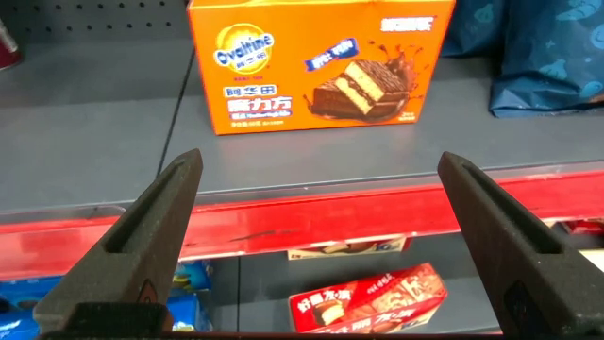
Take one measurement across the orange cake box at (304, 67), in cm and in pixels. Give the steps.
Real span ≈ 18.1 cm
Edges: (200, 67), (433, 67)
Span in pixels = 433 − 200 = 233 px
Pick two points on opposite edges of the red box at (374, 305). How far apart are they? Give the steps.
Real span ≈ 24.7 cm
Edges: (294, 325), (444, 289)
Span in pixels = √((444 − 294)² + (325 − 289)²) = 154 px
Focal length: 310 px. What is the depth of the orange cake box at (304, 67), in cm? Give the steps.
Depth = focal length × real span ÷ span in pixels = 310 × 18.1 ÷ 233 = 24.1 cm
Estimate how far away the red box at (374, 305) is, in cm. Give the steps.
Depth = focal length × real span ÷ span in pixels = 310 × 24.7 ÷ 154 = 49.7 cm
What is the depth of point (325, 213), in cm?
22.7
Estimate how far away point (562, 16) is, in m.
0.252
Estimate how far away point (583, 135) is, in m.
0.265
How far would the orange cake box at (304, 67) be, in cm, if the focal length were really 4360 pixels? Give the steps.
Depth = focal length × real span ÷ span in pixels = 4360 × 18.1 ÷ 233 = 338.7 cm
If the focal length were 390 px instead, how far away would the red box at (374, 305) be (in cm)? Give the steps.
Depth = focal length × real span ÷ span in pixels = 390 × 24.7 ÷ 154 = 62.6 cm
